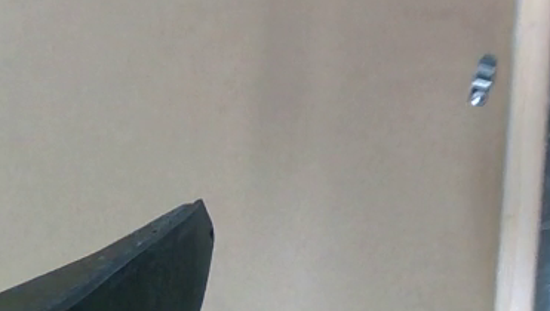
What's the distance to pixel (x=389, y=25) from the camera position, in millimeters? The depth is 300 mm.
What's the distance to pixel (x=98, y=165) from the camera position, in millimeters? The depth is 349 mm.
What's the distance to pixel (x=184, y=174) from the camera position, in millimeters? The depth is 332 mm.
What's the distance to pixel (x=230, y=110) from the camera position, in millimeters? The depth is 325 mm.
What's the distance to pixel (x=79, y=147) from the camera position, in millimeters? The depth is 353 mm.
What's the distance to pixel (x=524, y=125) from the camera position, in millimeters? The depth is 275 mm.
